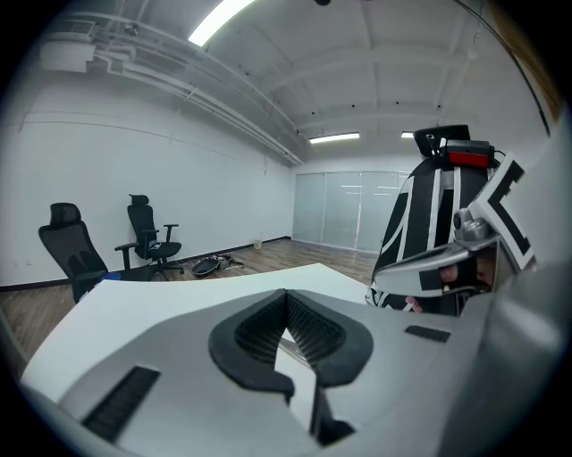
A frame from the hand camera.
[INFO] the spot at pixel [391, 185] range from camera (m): 3.00
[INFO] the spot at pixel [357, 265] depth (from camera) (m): 2.62
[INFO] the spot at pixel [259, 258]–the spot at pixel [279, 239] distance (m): 1.77
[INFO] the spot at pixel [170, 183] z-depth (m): 1.66
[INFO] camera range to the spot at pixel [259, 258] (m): 2.70
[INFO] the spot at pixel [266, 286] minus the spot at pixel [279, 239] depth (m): -4.00
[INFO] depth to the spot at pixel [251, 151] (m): 2.96
